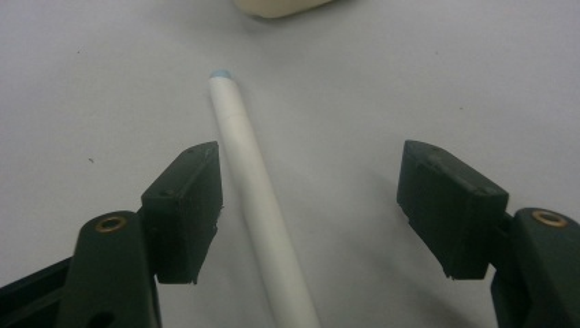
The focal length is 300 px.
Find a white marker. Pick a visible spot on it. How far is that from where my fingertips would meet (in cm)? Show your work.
Where the fingertips would meet: at (313, 181), depth: about 11.2 cm
White marker: at (289, 295), depth: about 9.5 cm
Forward = object depth - fingertip depth = 9.5 - 11.2 = -1.7 cm
Right of the fingertips: about -0.9 cm
Down from the fingertips: about 3.6 cm
Distance = sqrt(forward^2 + right^2 + down^2) = sqrt((-1.7)^2 + (-0.9)^2 + 3.6^2) = 4.1 cm
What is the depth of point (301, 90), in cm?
13.8
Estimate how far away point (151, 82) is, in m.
0.15
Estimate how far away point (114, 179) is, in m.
0.13
